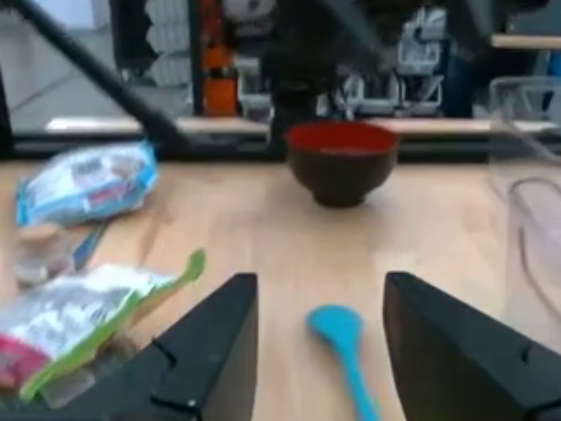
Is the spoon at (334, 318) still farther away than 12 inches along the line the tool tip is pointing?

Nope

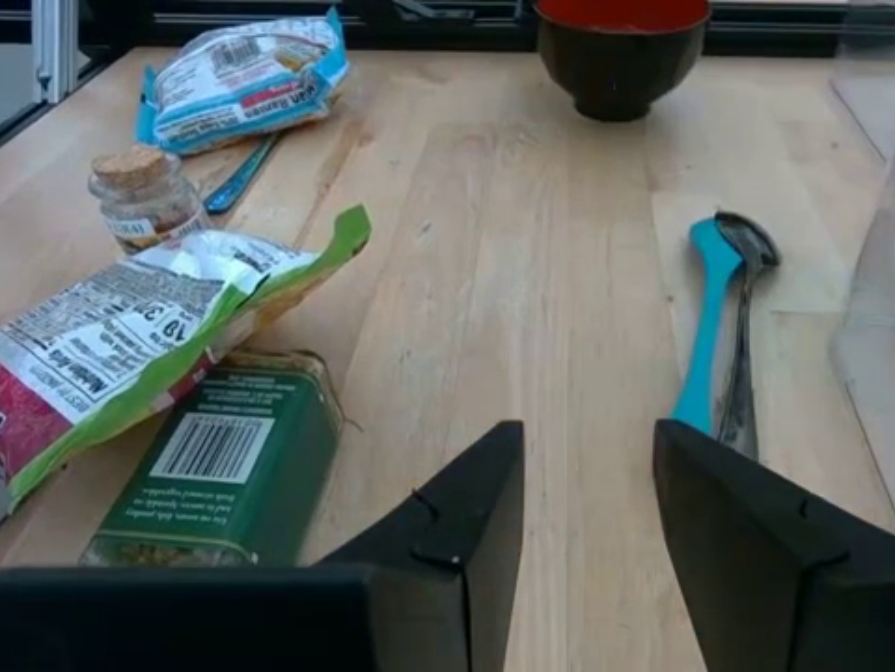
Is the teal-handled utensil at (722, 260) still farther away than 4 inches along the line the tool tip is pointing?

Yep

